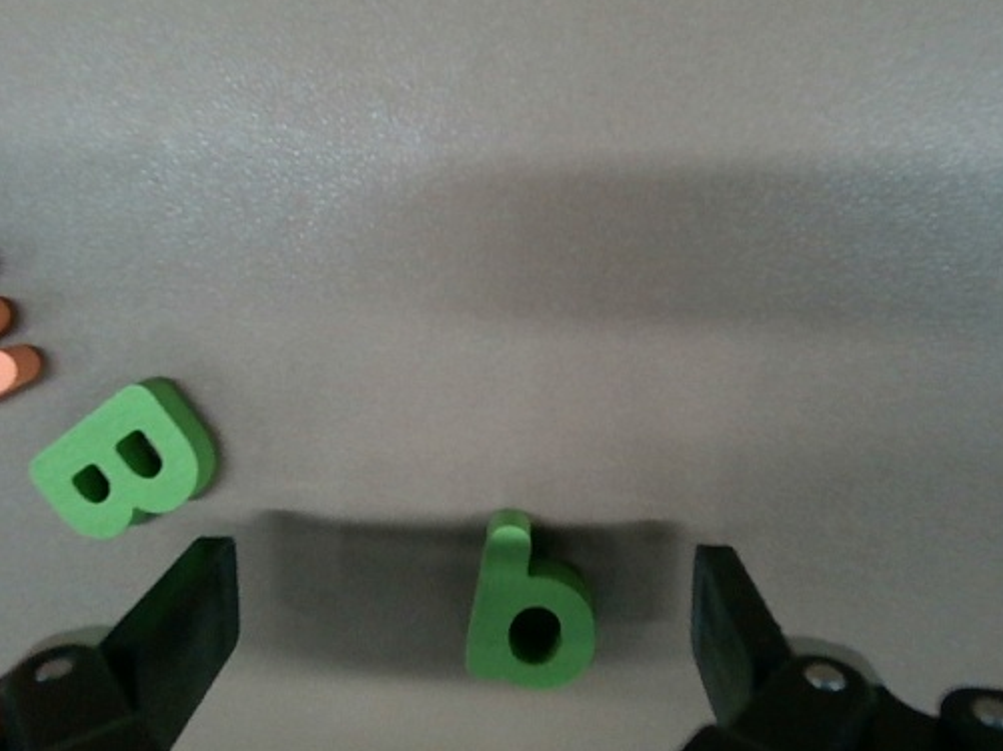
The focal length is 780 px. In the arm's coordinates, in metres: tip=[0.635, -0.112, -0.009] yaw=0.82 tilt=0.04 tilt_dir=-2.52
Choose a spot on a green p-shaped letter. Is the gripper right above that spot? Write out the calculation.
Green p-shaped letter: at (529, 607)
Where the gripper would land: (466, 580)
Offset right in the picture ≈ 0.013 m
Offset up in the picture ≈ -0.004 m
Picture right, in the arm's axes = (cos(yaw), sin(yaw)) = (cos(0.82), sin(0.82)) = (0.682, 0.731)
Picture up, in the arm's axes = (-sin(yaw), cos(yaw)) = (-0.731, 0.682)
Move = offset right × picture right + offset up × picture up = 0.013 × (0.682, 0.731) + (-0.004) × (-0.731, 0.682) = (0.012, 0.007) m
Target = tip + move = (0.635, -0.112) + (0.012, 0.007) = (0.647, -0.105) m
Length of the move = √(0.012² + 0.007²) = 0.014 m
Lined up (within 0.02 m)? 0.014 < 0.02, so yes
